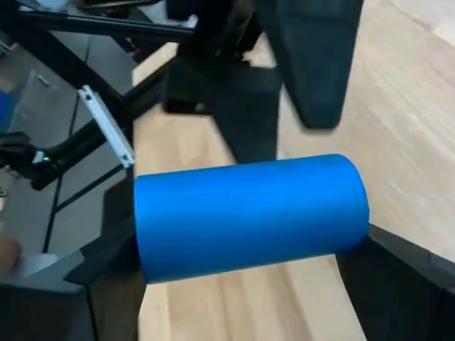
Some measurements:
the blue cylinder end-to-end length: 6.3 centimetres.
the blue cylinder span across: 2.9 centimetres.
